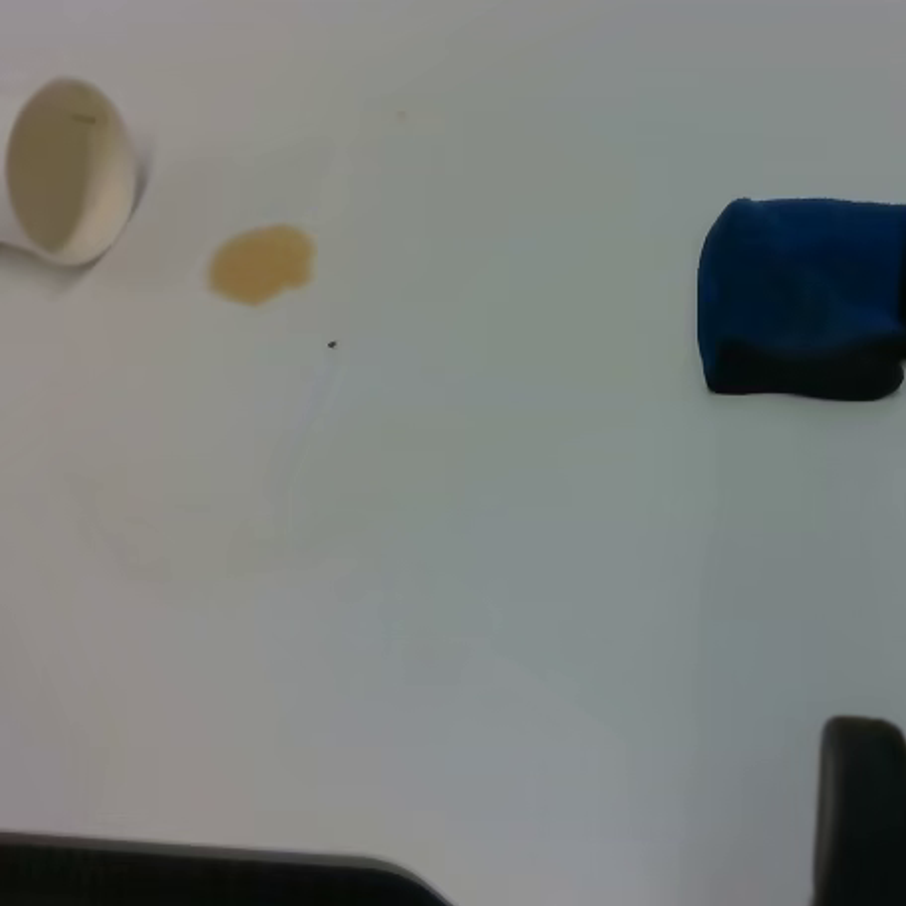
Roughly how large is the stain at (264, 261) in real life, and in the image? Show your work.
Actual span ≈ 5.5 cm
Edge pixels: (210, 285), (311, 242)
Span in the image = √((311 − 210)² + (285 − 242)²) = 110 px
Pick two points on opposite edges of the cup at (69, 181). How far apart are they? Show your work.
Actual span ≈ 9.4 cm
Edge pixels: (69, 78), (69, 265)
Span in the image = 265 − 78 = 187 px
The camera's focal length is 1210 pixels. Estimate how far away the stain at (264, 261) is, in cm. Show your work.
Distance = focal length × actual span ÷ span in the image = 1210 × 5.5 ÷ 110 = 60.5 cm
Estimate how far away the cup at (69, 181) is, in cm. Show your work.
Distance = focal length × actual span ÷ span in the image = 1210 × 9.4 ÷ 187 = 60.8 cm
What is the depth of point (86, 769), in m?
0.488
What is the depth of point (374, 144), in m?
0.672
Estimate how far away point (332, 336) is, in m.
0.602
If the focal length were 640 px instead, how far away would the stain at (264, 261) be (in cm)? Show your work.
Distance = focal length × actual span ÷ span in the image = 640 × 5.5 ÷ 110 = 32.0 cm
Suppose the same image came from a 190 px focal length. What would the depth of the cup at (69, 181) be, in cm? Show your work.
Distance = focal length × actual span ÷ span in the image = 190 × 9.4 ÷ 187 = 9.6 cm
